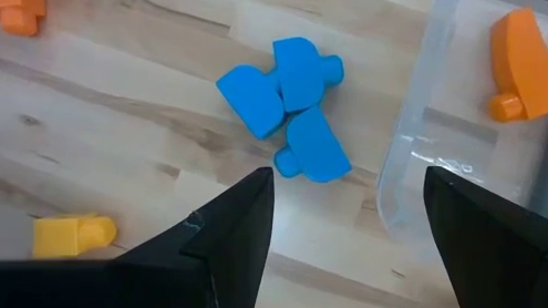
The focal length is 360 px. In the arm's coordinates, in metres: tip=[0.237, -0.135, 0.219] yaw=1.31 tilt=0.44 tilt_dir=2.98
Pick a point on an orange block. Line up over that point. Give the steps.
Orange block: pixel (530, 98)
Spot straight below the gripper: (347, 163)
Gap right in the picture ≈ 0.161 m
Gap up in the picture ≈ 0.056 m
Picture right, in the arm's axes = (cos(yaw), sin(yaw)) = (cos(1.31), sin(1.31)) = (0.258, 0.966)
Picture up, in the arm's axes = (-sin(yaw), cos(yaw)) = (-0.966, 0.258)
Move = gap right * picture right + gap up * picture up = 0.161 * (0.258, 0.966) + 0.056 * (-0.966, 0.258) = (-0.013, 0.170) m
Target = tip + move = (0.237, -0.135) + (-0.013, 0.170) = (0.224, 0.035) m
Distance to move = sqrt((-0.013)^2 + 0.170^2) = 0.170 m
Lined up already (within 0.02 m)? 0.170 >= 0.02, so no
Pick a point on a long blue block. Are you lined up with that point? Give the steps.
Long blue block: pixel (304, 72)
Spot straight below the gripper: (347, 163)
Gap right in the picture ≈ -0.037 m
Gap up in the picture ≈ 0.079 m
Picture right, in the arm's axes = (cos(yaw), sin(yaw)) = (cos(1.31), sin(1.31)) = (0.258, 0.966)
Picture up, in the arm's axes = (-sin(yaw), cos(yaw)) = (-0.966, 0.258)
Move = gap right * picture right + gap up * picture up = -0.037 * (0.258, 0.966) + 0.079 * (-0.966, 0.258) = (-0.086, -0.015) m
Target = tip + move = (0.237, -0.135) + (-0.086, -0.015) = (0.151, -0.150) m
Distance to move = sqrt((-0.086)^2 + (-0.015)^2) = 0.087 m
Lined up (within 0.02 m)? 0.087 >= 0.02, so no
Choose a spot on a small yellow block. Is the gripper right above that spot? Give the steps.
Small yellow block: pixel (68, 235)
Spot straight below the gripper: (347, 163)
Gap right in the picture ≈ -0.239 m
Gap up in the picture ≈ -0.062 m
Picture right, in the arm's axes = (cos(yaw), sin(yaw)) = (cos(1.31), sin(1.31)) = (0.258, 0.966)
Picture up, in the arm's axes = (-sin(yaw), cos(yaw)) = (-0.966, 0.258)
Move = gap right * picture right + gap up * picture up = -0.239 * (0.258, 0.966) + (-0.062) * (-0.966, 0.258) = (-0.002, -0.247) m
Target = tip + move = (0.237, -0.135) + (-0.002, -0.247) = (0.235, -0.382) m
Distance to move = sqrt((-0.002)^2 + (-0.247)^2) = 0.247 m
Lined up (within 0.02 m)? 0.247 >= 0.02, so no
